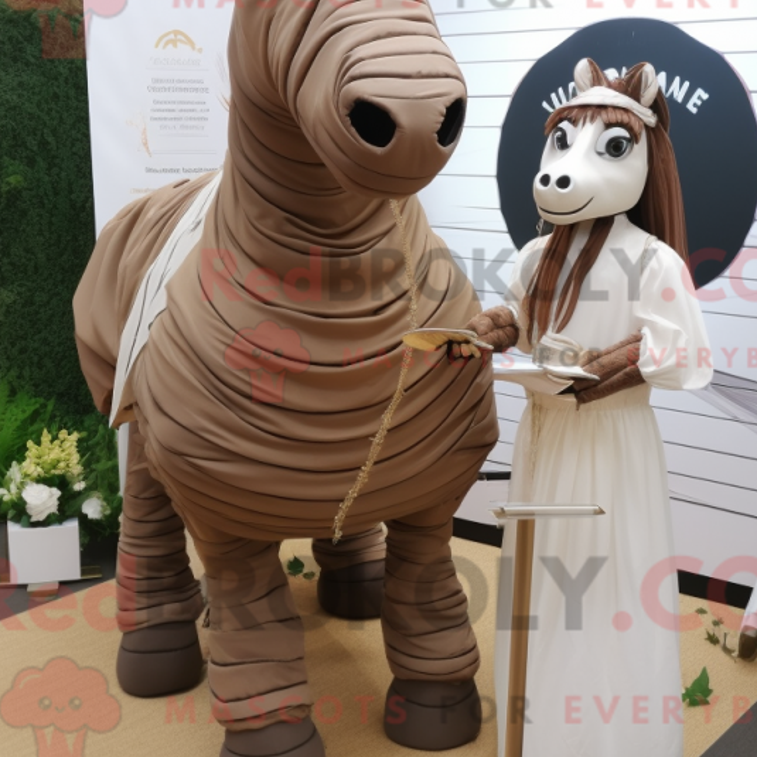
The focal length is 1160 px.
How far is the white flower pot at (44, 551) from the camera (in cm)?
331.1
